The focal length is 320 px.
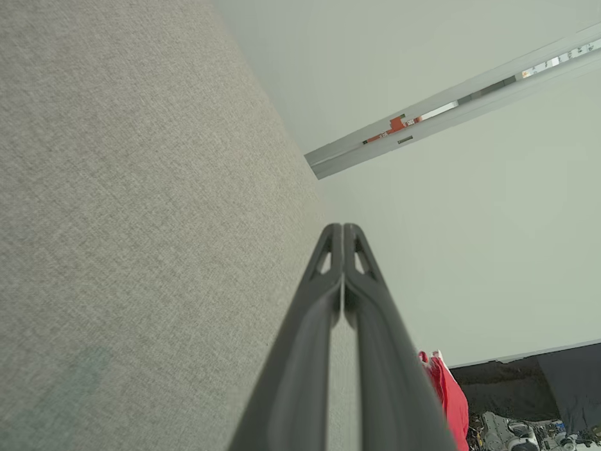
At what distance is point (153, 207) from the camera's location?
0.660 feet

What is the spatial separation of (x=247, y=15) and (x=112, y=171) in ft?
1.968

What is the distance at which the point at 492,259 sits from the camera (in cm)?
84.9

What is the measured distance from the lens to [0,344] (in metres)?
0.129

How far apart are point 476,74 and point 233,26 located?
1.688 feet

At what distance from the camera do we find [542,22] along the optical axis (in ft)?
1.706

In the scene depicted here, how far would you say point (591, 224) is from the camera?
723 mm

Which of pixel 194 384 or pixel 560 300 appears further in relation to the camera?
pixel 560 300

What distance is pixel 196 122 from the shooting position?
0.259 meters

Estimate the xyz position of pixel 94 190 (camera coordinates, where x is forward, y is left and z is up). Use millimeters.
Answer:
(174, 110, 19)

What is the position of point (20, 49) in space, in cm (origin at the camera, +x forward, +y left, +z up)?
(16.3, 14.4, 9.1)

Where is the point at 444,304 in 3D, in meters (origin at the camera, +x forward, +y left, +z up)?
(0.990, -0.470, -0.260)

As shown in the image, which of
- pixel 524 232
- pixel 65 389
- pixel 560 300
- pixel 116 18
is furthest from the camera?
pixel 560 300

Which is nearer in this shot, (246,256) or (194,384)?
(194,384)

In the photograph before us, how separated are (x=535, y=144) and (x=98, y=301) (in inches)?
32.43

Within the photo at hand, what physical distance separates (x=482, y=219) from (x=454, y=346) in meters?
0.567

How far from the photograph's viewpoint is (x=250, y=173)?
0.980ft

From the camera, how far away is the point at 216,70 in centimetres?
31.4

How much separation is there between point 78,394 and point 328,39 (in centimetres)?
68.2

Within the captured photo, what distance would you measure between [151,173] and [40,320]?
0.330 ft

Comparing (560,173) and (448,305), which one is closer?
(560,173)

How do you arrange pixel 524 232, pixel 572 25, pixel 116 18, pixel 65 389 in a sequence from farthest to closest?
pixel 524 232, pixel 572 25, pixel 116 18, pixel 65 389

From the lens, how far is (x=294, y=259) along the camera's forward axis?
0.316 meters
